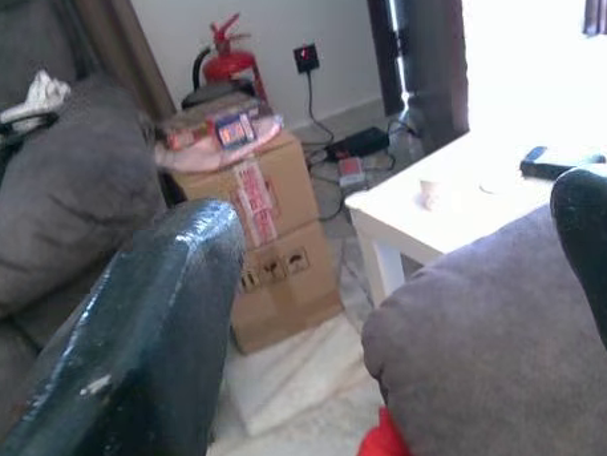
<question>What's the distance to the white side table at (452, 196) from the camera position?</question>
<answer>83.4 cm.</answer>
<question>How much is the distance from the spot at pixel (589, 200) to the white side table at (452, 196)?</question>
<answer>77.1 cm.</answer>
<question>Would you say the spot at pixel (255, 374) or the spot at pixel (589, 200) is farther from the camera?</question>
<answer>The spot at pixel (255, 374).</answer>
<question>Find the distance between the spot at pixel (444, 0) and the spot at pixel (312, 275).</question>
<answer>59.4 cm.</answer>
